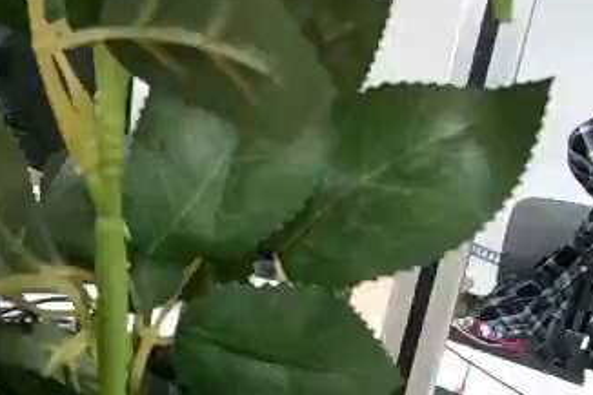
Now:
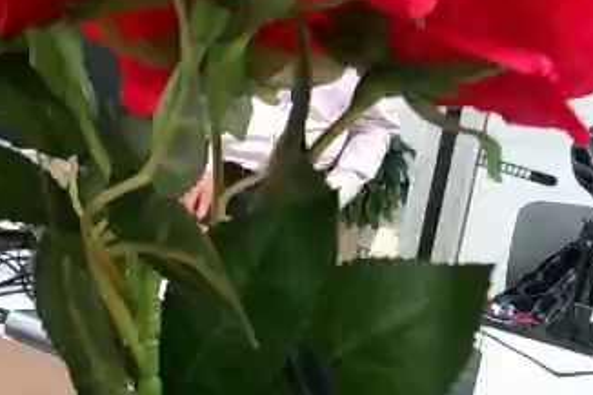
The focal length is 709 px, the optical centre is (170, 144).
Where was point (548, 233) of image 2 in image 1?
[543, 231]
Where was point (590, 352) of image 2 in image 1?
[579, 380]
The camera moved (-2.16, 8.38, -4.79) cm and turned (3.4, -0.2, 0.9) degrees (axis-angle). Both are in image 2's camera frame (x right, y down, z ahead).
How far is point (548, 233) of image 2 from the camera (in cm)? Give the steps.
Match in image 1: (543, 231)
Lens distortion: small
Corrected for the turn = (543, 231) rotated by (-3.4, 0.2, -0.9) degrees = (551, 268)
Shift in y = 268 - 233 = 35 px
Pixels from centre = 268 - 144 = 124 px
Depth = (focal length * move down - pixels from centre * move ahead) / shift = (709 * 8.38 - 124 * (-4.79)) / 35 = (5941.42 - (-593.96)) / 35 = 6535.38 / 35 = 186.7 cm
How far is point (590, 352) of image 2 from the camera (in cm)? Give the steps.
Match in image 1: (579, 380)
Lens distortion: small
Corrected for the turn = (579, 380) rotated by (-3.4, 0.2, -0.9) degrees = (595, 422)
Shift in y = 422 - 352 = 70 px
Pixels from centre = 422 - 144 = 278 px
Depth = (focal length * move down - pixels from centre * move ahead) / shift = (709 * 8.38 - 278 * (-4.79)) / 70 = (5941.42 - (-1331.62)) / 70 = 7273.04 / 70 = 103.9 cm
